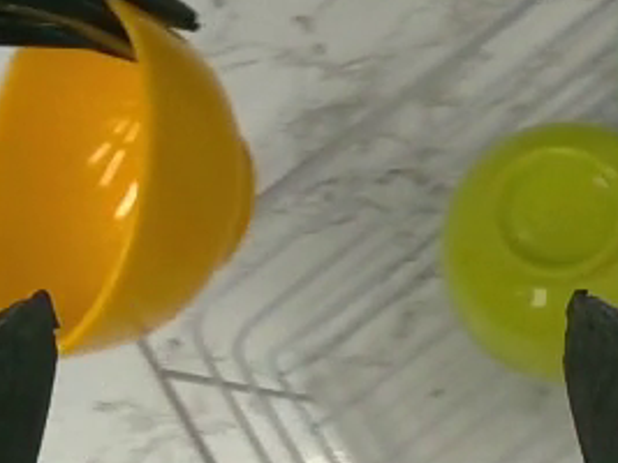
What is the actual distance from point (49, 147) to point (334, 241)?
0.629 feet

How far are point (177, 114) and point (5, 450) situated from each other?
5.00 inches

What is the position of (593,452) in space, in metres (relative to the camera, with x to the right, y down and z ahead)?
(0.043, 0.033, 0.137)

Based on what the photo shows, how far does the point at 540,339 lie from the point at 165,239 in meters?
0.17

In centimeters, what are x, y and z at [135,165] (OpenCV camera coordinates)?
(-5.8, -2.2, 30.6)

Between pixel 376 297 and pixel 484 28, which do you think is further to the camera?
pixel 484 28

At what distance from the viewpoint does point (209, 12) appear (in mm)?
542

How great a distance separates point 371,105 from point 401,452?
0.593 feet

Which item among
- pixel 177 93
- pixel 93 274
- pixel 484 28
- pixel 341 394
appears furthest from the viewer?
pixel 484 28

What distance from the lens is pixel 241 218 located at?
10.77 inches

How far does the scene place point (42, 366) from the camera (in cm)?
14.5

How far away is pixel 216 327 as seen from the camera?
0.47m

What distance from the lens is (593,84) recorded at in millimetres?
442

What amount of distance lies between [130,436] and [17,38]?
0.825 feet

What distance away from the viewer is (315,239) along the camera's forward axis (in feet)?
1.52

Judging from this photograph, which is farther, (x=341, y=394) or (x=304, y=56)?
(x=304, y=56)

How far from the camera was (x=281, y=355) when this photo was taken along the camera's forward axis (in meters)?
0.45

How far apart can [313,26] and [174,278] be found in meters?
0.29

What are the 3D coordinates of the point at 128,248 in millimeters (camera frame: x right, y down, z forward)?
(-46, 4, 231)

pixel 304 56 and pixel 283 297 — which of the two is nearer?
pixel 283 297

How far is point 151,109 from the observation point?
231 mm

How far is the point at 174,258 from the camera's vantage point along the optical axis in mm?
245

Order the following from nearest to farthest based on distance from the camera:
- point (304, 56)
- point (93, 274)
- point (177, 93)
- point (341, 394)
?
1. point (177, 93)
2. point (93, 274)
3. point (341, 394)
4. point (304, 56)
